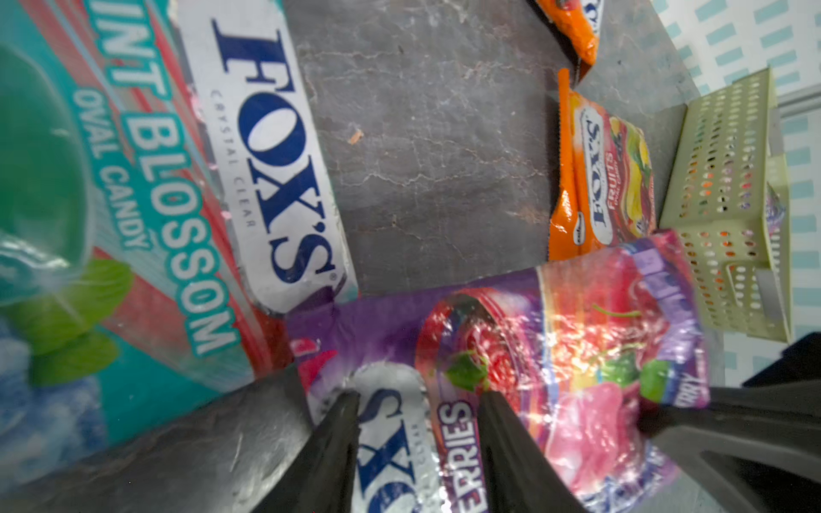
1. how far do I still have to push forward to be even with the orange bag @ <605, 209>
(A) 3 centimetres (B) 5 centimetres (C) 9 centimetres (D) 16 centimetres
D
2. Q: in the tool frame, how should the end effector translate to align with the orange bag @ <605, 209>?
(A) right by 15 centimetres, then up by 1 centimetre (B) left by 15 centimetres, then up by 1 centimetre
A
